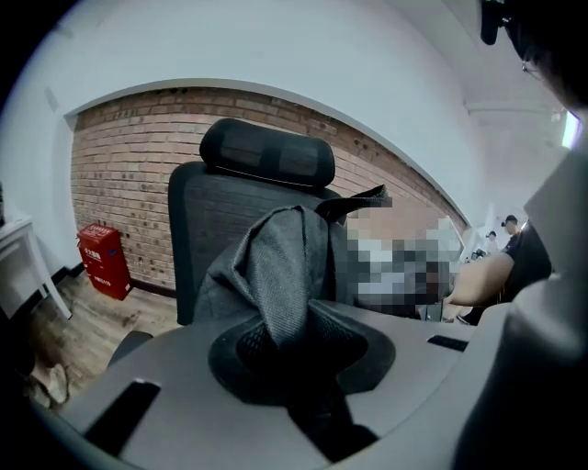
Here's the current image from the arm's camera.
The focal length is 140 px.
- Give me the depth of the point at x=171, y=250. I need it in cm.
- I'd estimate 75.1 cm.
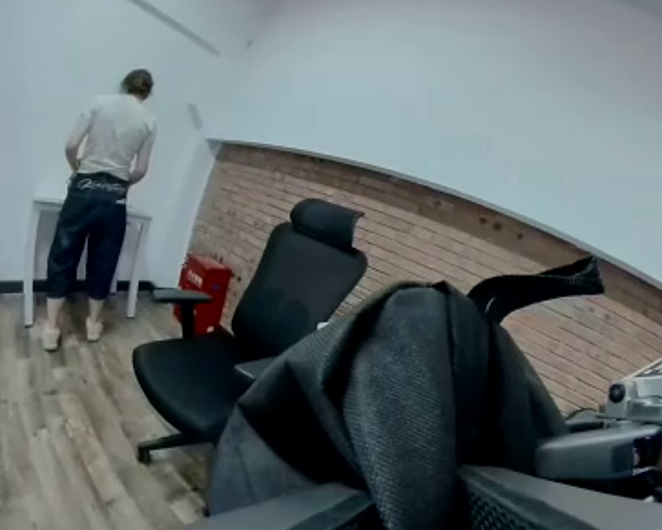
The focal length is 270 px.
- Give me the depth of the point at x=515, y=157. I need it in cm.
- I'd estimate 102.1 cm.
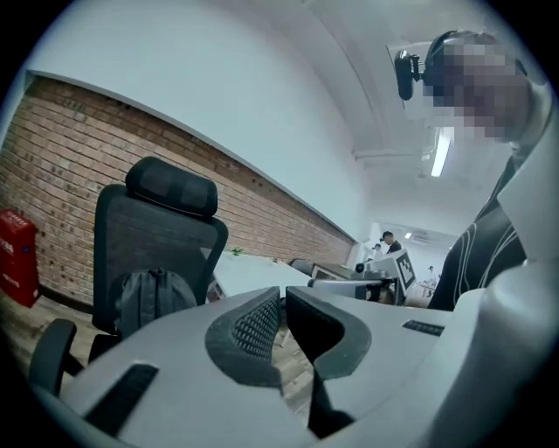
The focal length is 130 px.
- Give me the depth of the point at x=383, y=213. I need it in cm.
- I'd estimate 290.6 cm.
